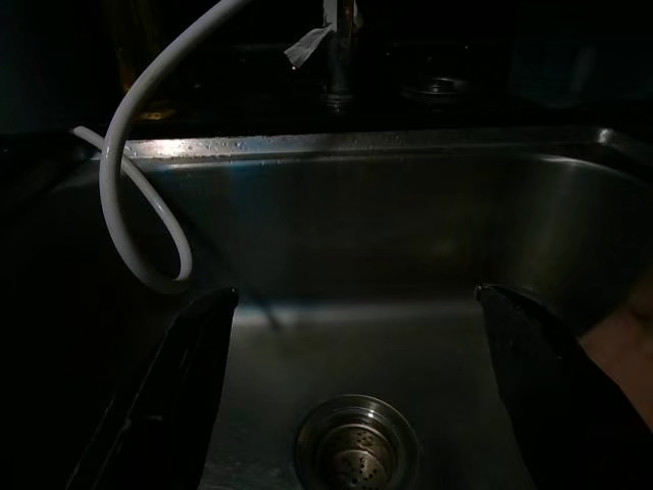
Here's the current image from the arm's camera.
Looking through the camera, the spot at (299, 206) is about 409mm away.
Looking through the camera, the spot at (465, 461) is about 353mm away.
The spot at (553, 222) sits 396mm from the camera.
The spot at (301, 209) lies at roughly 411mm from the camera.
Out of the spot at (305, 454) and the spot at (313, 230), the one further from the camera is the spot at (313, 230).
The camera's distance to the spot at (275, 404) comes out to 398mm.
